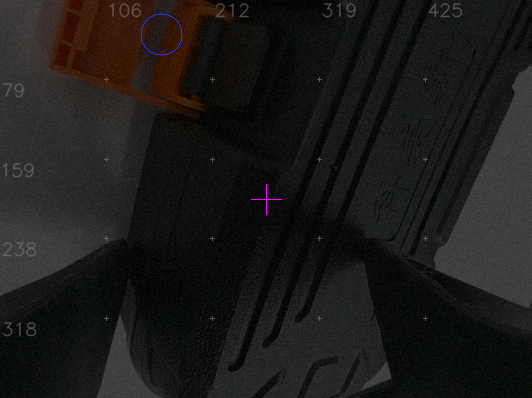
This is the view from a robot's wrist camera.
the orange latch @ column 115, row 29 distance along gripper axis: 1.5 inches
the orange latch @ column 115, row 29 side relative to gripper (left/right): left
